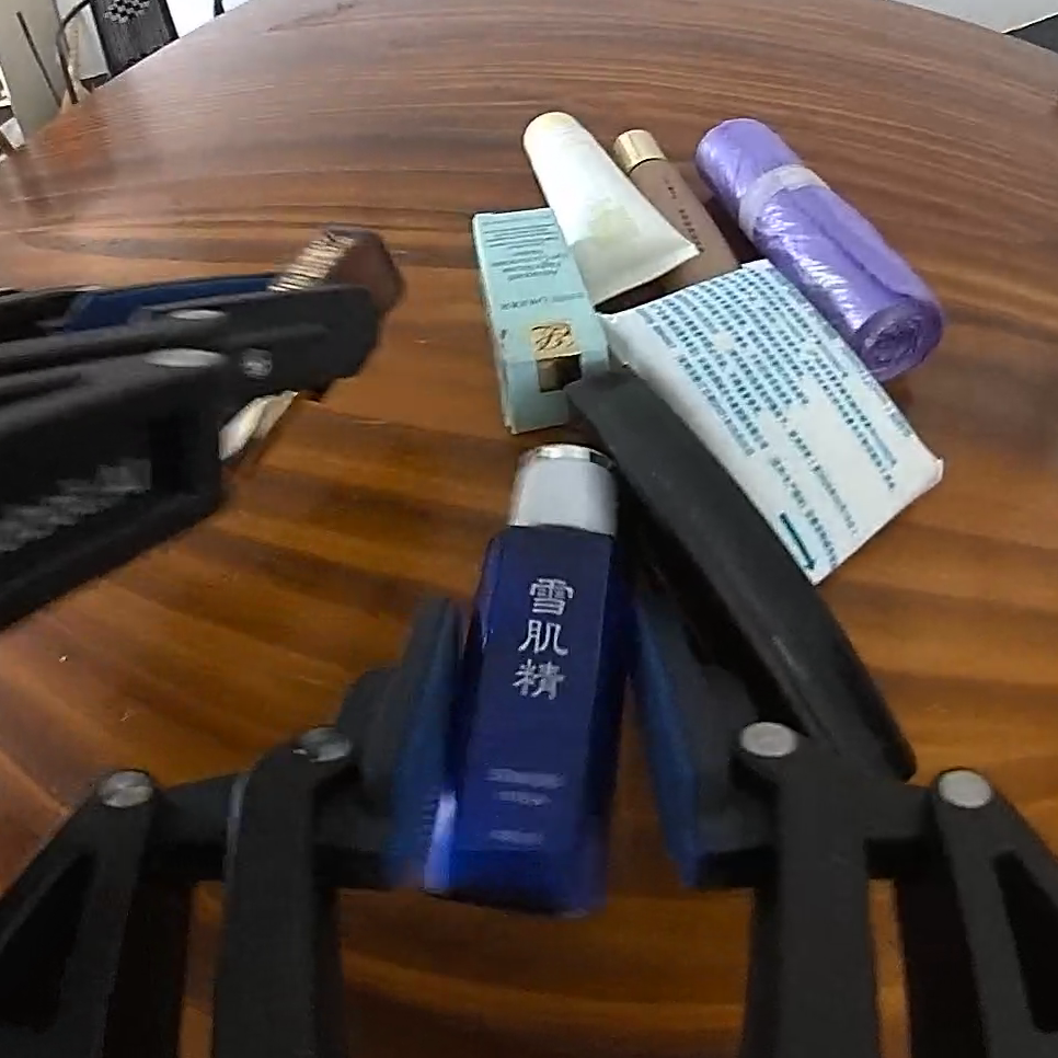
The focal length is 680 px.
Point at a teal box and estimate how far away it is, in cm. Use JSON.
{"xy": [539, 310], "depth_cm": 15.5}
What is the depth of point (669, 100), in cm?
29.6
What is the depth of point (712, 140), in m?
0.212
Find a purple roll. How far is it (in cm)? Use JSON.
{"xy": [818, 244], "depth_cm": 16.7}
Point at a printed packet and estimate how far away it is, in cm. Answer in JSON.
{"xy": [774, 398], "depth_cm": 13.8}
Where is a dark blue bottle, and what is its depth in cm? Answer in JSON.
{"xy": [544, 671], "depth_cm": 10.1}
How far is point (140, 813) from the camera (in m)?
0.060
